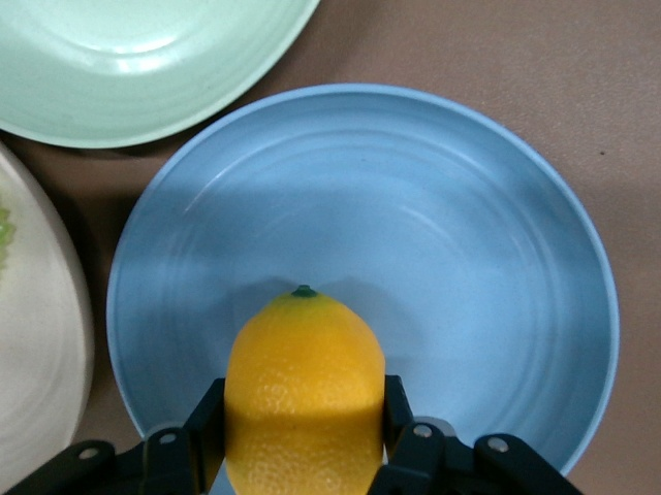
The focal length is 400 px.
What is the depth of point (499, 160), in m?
0.138
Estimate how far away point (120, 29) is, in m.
0.151
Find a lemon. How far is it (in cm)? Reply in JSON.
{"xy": [306, 368], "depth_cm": 12.3}
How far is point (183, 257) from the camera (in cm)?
15.8
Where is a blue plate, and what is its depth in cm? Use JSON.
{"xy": [388, 198], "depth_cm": 15.2}
